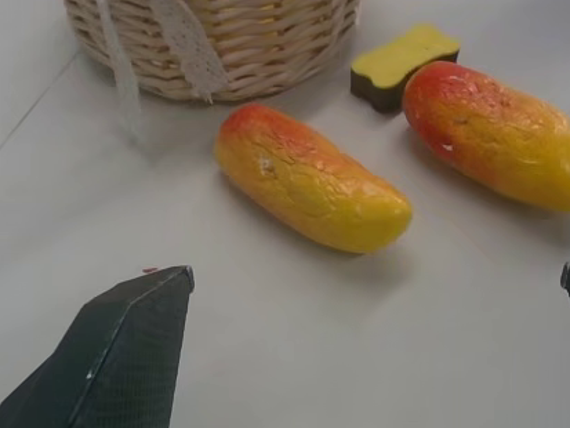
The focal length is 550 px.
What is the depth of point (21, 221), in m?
0.29
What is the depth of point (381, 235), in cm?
23.2
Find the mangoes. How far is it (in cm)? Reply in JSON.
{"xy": [309, 178], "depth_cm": 23.8}
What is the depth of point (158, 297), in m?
0.09
